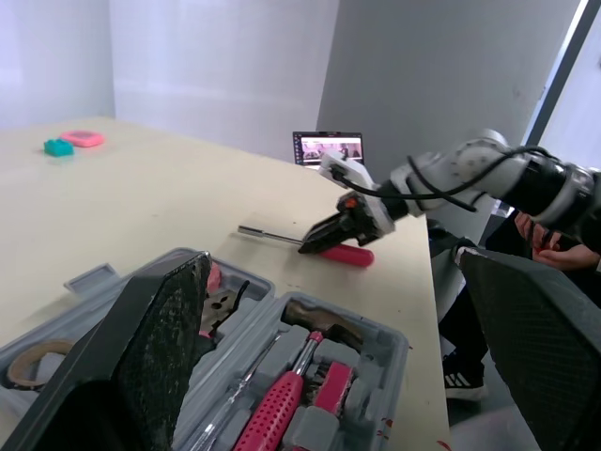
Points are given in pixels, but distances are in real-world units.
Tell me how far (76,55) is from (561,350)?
40.98 inches

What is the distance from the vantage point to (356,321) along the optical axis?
1.048 ft

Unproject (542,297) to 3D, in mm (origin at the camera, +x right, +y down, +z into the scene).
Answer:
(45, 13, 69)

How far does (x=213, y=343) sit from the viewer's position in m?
0.269

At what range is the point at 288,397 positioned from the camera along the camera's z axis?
9.37 inches

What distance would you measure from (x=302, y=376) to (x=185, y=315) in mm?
201

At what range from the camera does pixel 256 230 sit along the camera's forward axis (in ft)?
1.521

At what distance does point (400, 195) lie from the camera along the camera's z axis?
0.379 m

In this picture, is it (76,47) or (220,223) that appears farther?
(76,47)

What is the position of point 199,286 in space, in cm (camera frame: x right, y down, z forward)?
(-2.6, 1.5, 9.5)

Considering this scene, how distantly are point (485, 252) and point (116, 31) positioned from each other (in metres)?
1.051

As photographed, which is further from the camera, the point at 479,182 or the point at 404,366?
the point at 479,182

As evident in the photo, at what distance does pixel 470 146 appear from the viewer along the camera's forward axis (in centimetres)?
35.1

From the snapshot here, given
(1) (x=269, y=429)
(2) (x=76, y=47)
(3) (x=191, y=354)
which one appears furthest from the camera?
(2) (x=76, y=47)

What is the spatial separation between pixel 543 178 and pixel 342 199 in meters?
0.194

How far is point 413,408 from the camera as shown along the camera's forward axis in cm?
26.9

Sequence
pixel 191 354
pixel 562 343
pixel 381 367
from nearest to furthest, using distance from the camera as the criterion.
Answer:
pixel 562 343 < pixel 191 354 < pixel 381 367

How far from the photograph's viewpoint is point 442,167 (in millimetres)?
365

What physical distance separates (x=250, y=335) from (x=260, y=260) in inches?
5.55

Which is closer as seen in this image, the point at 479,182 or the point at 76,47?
the point at 479,182

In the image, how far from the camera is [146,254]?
1.274 ft

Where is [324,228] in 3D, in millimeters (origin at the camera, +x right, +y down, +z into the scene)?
(26, 2, 429)

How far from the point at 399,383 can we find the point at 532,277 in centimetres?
21.8
